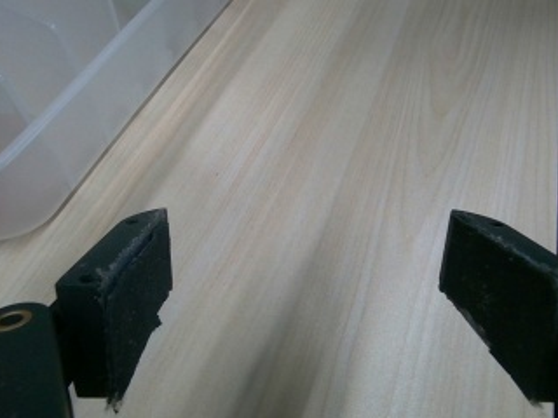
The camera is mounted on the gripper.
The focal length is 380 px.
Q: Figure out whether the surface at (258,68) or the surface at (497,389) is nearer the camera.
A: The surface at (497,389)
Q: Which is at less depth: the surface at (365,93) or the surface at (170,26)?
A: The surface at (170,26)
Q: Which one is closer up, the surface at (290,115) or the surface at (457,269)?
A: The surface at (457,269)
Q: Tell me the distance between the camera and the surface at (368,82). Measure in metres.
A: 0.214 metres
